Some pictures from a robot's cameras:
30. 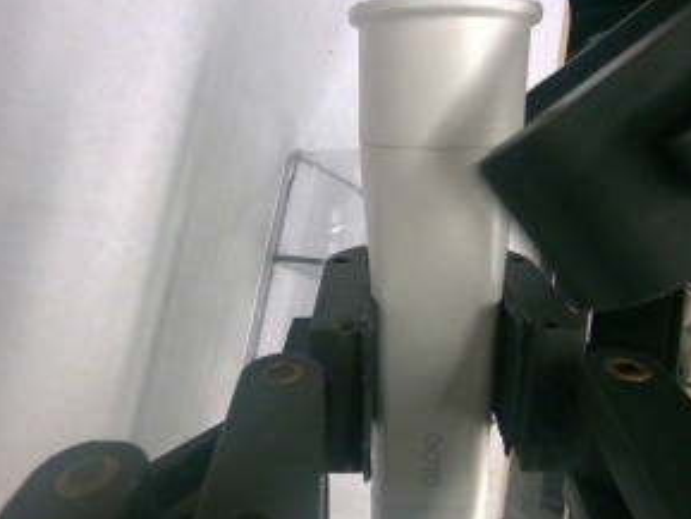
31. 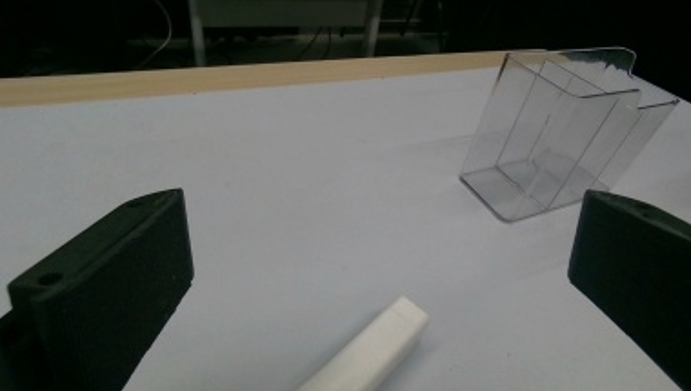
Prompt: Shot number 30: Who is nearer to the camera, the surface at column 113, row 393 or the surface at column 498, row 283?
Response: The surface at column 498, row 283.

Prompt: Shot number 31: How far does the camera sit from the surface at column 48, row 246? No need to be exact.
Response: 22 cm.

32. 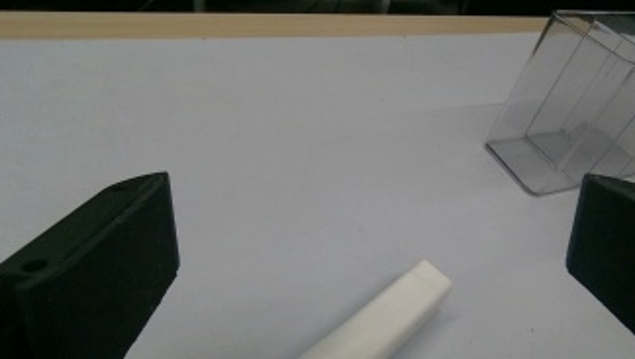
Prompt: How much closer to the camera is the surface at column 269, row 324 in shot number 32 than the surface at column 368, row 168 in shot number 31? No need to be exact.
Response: 12 cm.

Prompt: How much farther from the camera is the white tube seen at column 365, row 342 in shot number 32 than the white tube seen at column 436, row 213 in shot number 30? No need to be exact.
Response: 9 cm.

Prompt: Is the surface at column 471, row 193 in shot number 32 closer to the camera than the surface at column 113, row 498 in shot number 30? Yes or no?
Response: No.

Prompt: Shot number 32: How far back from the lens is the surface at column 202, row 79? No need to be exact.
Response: 33 cm.

